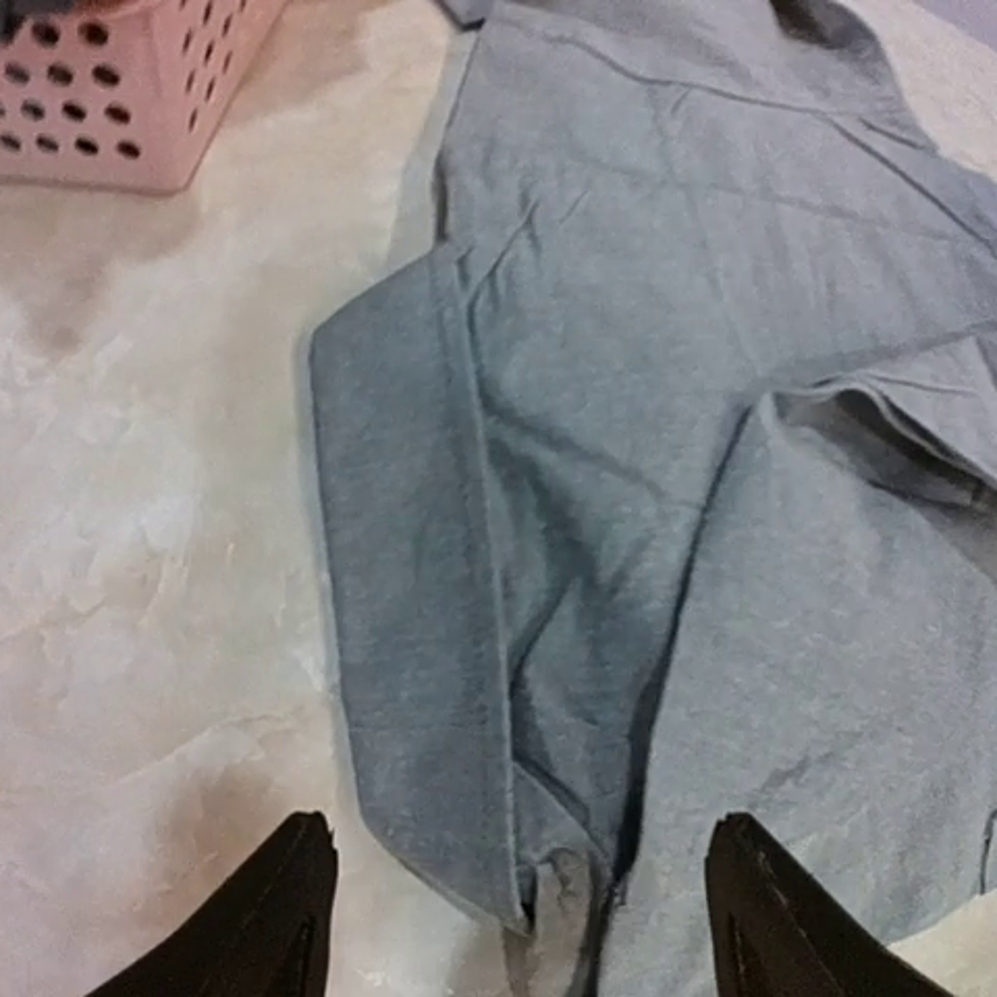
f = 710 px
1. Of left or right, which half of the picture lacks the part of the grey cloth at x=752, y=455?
left
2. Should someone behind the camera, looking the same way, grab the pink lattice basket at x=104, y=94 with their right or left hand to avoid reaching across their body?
left
